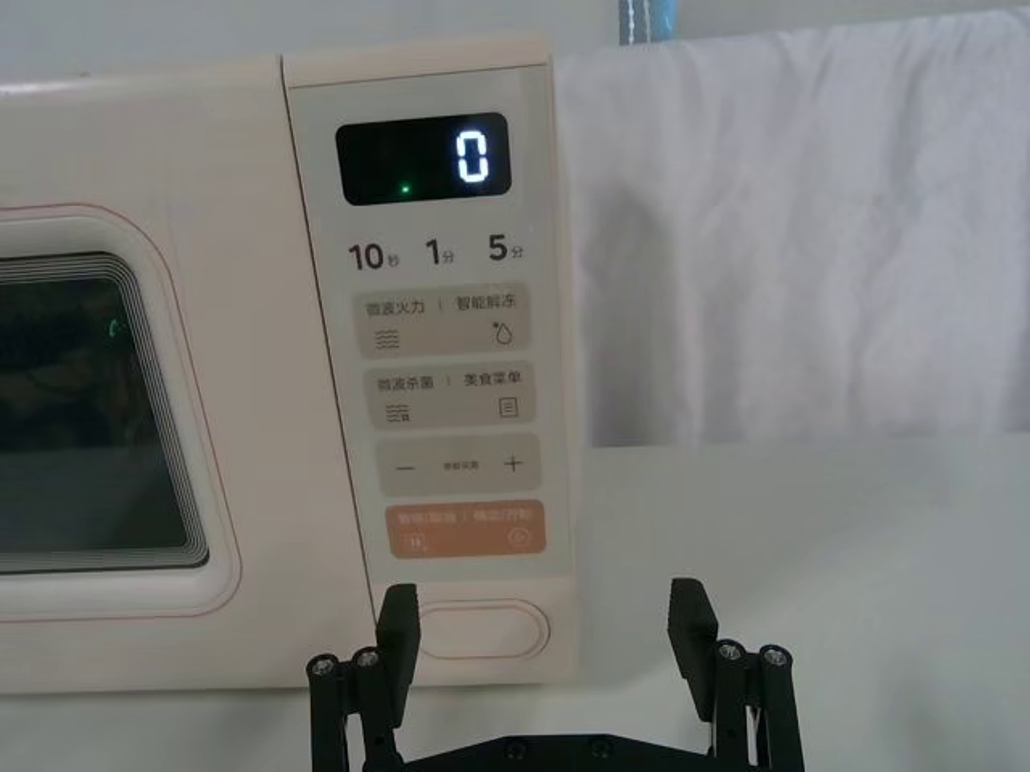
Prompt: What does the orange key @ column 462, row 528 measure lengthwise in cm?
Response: 5.8 cm or so.

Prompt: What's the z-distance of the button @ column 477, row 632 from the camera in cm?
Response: 25.1 cm.

